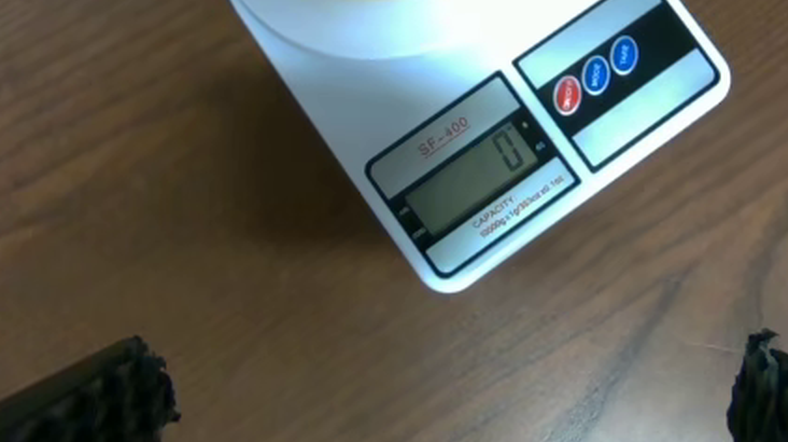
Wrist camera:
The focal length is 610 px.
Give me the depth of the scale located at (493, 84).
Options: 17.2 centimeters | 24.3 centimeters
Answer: 24.3 centimeters
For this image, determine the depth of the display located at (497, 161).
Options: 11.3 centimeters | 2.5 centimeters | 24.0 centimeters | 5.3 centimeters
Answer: 24.0 centimeters
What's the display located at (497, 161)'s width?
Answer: 1.9 centimeters
